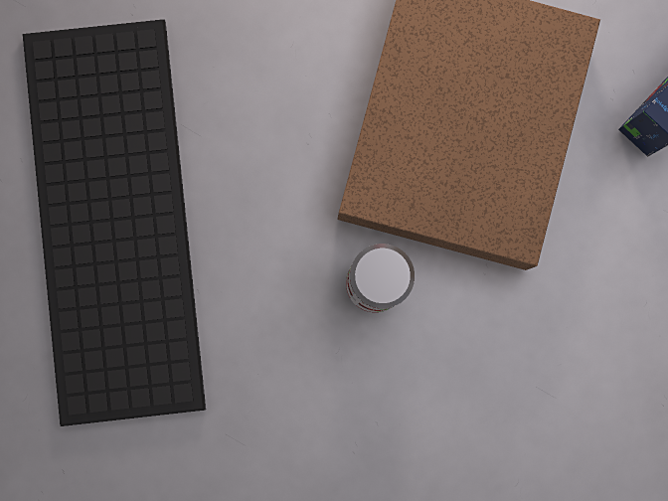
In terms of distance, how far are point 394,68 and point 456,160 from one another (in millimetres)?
98

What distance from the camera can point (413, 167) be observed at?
1146 millimetres

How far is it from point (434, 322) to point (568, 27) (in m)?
0.290

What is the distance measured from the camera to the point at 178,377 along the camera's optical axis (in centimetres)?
117.6

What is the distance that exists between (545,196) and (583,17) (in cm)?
16.3

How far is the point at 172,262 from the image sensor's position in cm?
118.3

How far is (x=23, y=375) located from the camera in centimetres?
119.0

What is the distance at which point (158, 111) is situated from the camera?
1193 millimetres

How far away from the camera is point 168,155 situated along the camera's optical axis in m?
1.193

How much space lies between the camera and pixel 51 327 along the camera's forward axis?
118.1cm

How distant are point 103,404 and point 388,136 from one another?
34.7 centimetres

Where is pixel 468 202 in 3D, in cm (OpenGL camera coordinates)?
(11.7, 4.2, -114.5)

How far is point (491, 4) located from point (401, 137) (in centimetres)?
14.3

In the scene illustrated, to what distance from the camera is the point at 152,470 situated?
3.891 feet

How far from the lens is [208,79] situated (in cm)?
121.3

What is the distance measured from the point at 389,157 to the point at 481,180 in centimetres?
8.3

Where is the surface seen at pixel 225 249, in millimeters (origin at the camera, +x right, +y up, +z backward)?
(-99, 1, -1202)

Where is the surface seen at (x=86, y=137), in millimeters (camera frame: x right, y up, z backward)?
(-224, 102, -1193)
